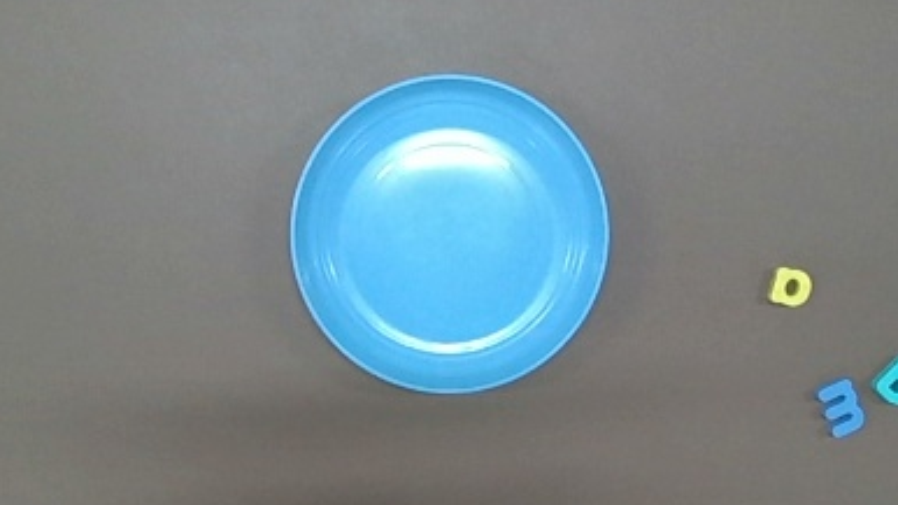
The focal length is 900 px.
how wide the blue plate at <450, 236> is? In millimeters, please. 199 mm.
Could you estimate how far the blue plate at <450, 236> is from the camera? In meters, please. 0.576 m.
